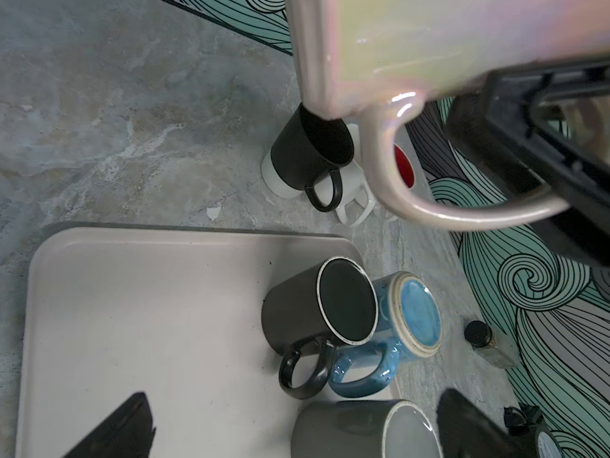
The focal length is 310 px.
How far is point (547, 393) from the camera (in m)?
0.629
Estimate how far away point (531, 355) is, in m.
0.646
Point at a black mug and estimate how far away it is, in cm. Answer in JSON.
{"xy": [319, 309], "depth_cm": 27.3}
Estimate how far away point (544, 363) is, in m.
0.630
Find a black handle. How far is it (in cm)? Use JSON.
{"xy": [316, 382], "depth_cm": 26.9}
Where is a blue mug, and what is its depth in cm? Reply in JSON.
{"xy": [405, 338], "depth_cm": 29.9}
